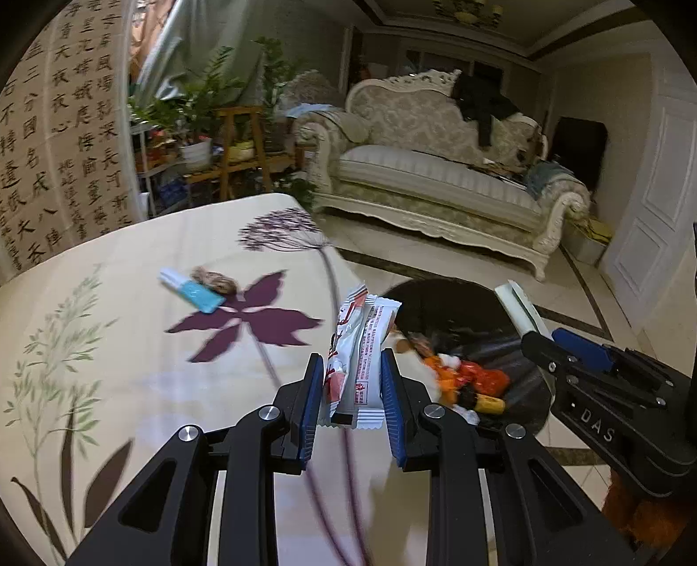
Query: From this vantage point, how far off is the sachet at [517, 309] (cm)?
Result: 16.3
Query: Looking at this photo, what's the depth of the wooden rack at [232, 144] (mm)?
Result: 1067
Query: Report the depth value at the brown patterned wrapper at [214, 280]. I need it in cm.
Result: 23.9
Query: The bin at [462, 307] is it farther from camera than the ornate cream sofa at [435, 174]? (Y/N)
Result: N
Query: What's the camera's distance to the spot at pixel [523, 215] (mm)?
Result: 1276
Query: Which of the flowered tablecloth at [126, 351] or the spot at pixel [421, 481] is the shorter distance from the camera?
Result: spot at pixel [421, 481]
